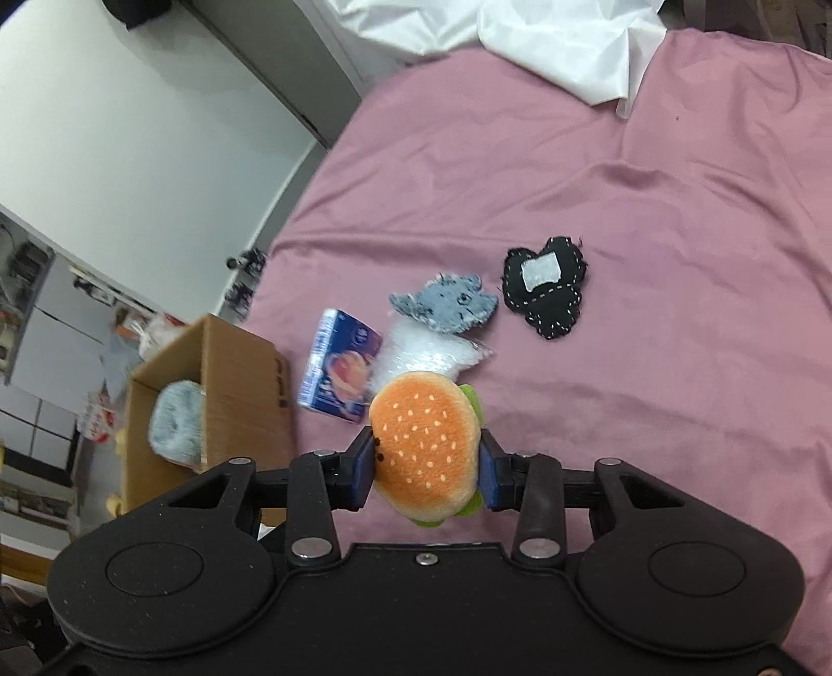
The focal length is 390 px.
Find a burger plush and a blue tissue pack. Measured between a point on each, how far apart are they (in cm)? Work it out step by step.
Burger plush: at (424, 446), depth ≈ 12.1 cm
Blue tissue pack: at (340, 372), depth ≈ 25.5 cm
Offset in the image plane ≈ 5.8 cm
Depth offset = 25.5 - 12.1 = 13.4 cm
Total distance = √(offset in the image plane² + depth offset²) = √(5.8² + 13.4²) = 14.6 cm
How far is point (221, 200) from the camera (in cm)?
113.8
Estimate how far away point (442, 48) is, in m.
0.407
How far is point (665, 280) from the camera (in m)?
0.193
